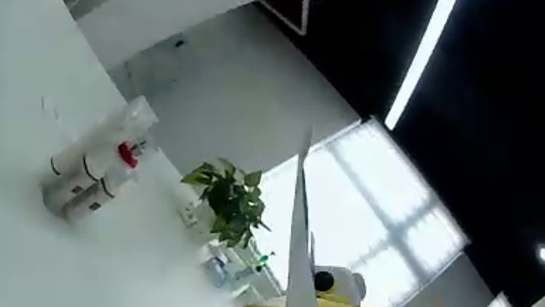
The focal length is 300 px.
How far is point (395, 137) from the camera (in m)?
3.053
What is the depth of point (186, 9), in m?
2.447
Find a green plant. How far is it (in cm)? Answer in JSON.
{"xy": [230, 192], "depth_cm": 114.6}
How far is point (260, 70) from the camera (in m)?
3.252
